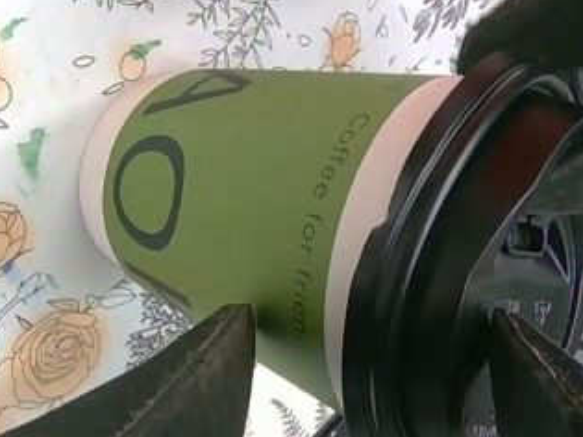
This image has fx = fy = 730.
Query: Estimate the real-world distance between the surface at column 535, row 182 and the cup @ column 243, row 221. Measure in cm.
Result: 5.8cm
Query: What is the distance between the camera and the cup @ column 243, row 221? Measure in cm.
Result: 14.7cm
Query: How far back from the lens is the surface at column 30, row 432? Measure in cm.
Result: 8.6cm
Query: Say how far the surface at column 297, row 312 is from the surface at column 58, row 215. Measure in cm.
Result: 8.9cm
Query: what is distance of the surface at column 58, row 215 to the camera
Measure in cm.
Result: 19.7cm
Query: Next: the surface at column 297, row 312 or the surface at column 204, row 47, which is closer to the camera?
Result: The surface at column 297, row 312
